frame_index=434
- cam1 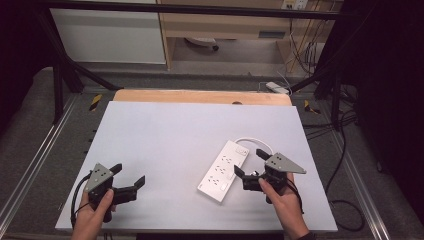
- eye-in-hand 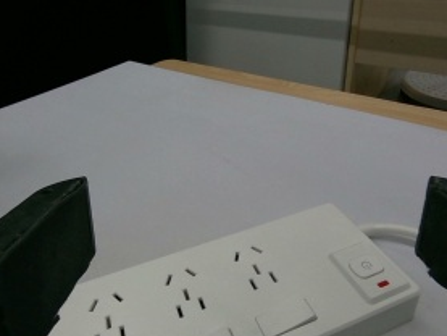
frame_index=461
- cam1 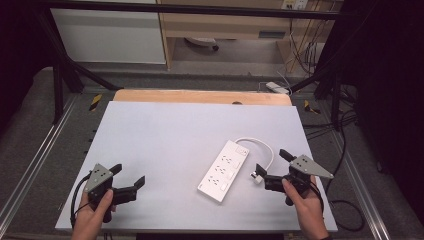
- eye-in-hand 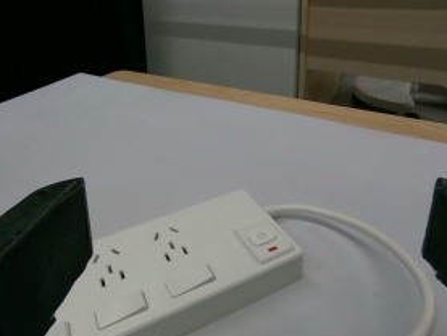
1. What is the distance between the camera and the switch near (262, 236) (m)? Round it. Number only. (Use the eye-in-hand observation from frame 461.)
0.24
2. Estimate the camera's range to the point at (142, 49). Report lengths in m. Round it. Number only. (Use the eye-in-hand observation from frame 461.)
1.70
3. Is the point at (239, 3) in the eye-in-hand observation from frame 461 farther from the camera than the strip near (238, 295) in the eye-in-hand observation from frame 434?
Yes
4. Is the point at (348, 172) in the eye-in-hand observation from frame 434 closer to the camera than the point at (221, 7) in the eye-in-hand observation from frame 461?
Yes
